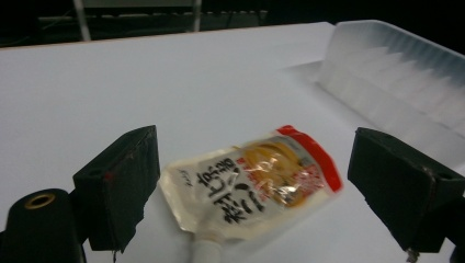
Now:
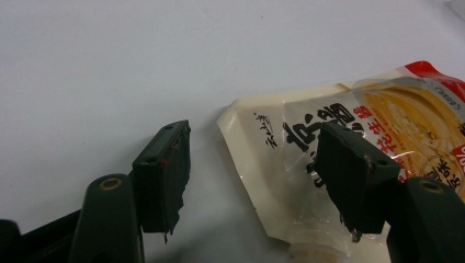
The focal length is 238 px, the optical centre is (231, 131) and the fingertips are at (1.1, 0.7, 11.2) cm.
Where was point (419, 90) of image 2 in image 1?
[277, 144]
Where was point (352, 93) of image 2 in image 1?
[237, 151]
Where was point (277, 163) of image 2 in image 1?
[191, 195]
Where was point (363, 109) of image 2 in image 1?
[241, 159]
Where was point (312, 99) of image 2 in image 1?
[213, 155]
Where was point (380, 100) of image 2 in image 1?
[252, 152]
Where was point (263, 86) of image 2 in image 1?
[186, 151]
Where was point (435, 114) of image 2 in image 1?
[284, 156]
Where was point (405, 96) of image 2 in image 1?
[267, 148]
